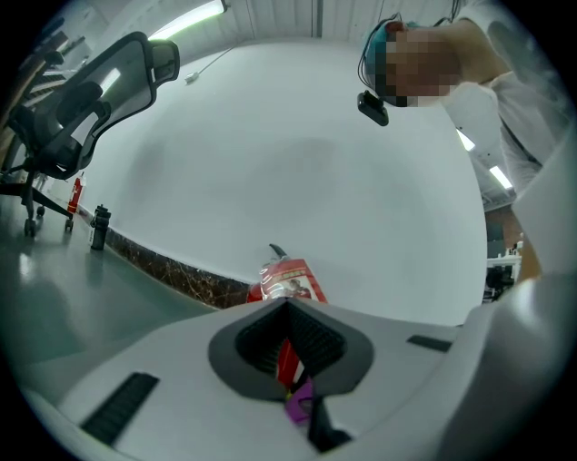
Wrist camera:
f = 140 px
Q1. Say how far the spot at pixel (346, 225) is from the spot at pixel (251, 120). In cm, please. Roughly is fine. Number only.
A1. 53

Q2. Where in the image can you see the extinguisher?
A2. (284, 280)

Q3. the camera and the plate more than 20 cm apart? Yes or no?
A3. Not visible.

